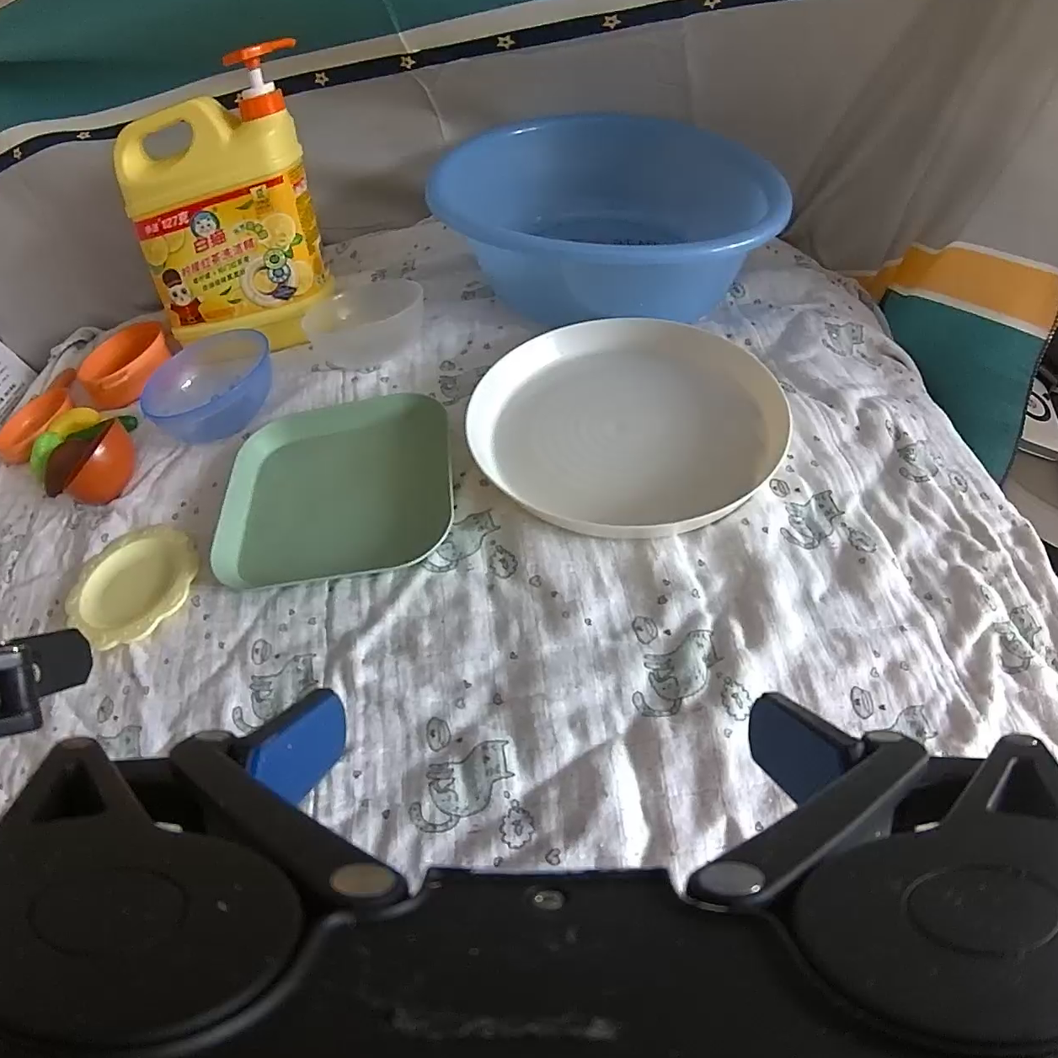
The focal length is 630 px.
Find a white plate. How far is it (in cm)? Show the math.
Position in the image: (617, 428)
Edges: (466, 428), (790, 428)
Size in the image = 790 - 466 = 324 px
Actual size ≈ 18.9 cm
Distance from the camera = focal length * actual size / size in the image = 630 * 18.9 / 324 = 36.8 cm
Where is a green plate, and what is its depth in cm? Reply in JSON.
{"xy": [345, 488], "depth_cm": 35.5}
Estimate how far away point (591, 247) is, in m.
0.341
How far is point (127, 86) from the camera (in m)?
0.400
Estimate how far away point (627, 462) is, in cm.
35.0
